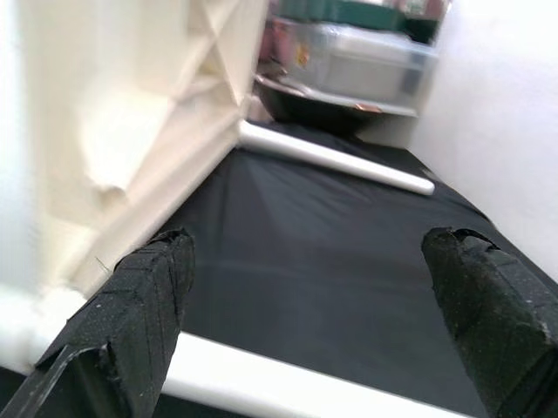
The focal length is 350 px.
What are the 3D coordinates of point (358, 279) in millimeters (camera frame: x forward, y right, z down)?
(351, 78, 73)

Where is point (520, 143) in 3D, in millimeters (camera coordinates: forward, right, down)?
(546, 373, -97)

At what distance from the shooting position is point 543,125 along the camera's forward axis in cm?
51.4

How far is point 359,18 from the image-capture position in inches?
28.71

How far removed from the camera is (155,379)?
75 millimetres

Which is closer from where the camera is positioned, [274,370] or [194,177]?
[274,370]

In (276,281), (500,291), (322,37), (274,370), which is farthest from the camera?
(322,37)

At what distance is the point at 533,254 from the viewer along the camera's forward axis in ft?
1.653

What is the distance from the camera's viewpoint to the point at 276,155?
1.958 feet

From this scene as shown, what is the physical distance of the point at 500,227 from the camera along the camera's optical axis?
1.844 ft

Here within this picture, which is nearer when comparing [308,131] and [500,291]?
[500,291]

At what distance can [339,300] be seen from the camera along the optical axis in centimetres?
31.8

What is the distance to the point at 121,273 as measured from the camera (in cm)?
7.5

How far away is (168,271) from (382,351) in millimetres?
239

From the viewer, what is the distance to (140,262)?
0.258 feet

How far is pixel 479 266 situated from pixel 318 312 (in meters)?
0.235

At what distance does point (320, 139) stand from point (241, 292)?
0.513 metres

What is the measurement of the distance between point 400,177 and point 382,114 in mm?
273

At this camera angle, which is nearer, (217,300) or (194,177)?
(217,300)

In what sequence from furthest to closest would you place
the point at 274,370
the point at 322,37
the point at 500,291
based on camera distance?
the point at 322,37, the point at 274,370, the point at 500,291

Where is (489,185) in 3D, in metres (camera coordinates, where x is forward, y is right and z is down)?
(0.596, 0.354, -0.036)

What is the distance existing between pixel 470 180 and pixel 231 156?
0.429 m

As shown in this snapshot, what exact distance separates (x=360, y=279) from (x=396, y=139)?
22.38 inches
